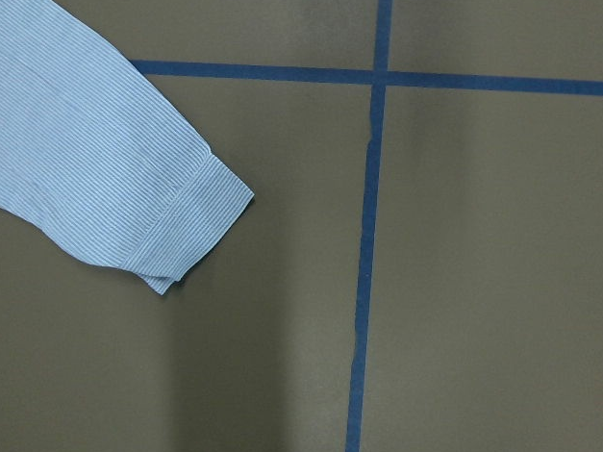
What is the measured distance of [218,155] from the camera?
12.92 inches

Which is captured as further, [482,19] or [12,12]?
[12,12]

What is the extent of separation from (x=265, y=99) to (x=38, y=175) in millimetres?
181

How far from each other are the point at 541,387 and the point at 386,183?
0.608 ft

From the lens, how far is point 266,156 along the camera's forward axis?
0.33m

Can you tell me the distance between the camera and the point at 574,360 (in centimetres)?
31.8

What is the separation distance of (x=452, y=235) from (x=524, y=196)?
0.187ft

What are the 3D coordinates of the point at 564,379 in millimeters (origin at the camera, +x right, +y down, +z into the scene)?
(189, 111, 319)

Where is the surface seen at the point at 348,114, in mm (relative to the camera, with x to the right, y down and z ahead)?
(34, -80, 319)

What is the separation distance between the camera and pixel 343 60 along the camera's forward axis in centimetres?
31.7

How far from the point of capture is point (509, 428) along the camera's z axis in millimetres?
323

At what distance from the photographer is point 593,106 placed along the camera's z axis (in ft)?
1.01

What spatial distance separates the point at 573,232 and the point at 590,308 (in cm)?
5.6

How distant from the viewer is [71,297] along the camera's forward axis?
0.34 meters

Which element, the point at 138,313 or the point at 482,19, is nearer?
the point at 482,19

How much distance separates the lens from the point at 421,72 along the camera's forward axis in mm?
314

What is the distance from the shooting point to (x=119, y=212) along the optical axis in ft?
1.09

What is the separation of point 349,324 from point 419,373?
6.2 centimetres

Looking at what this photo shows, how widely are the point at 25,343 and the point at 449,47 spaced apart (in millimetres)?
386

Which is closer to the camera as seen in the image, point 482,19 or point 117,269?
point 482,19

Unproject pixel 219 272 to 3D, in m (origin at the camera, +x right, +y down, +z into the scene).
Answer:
(-0.061, 0.035, 0.333)
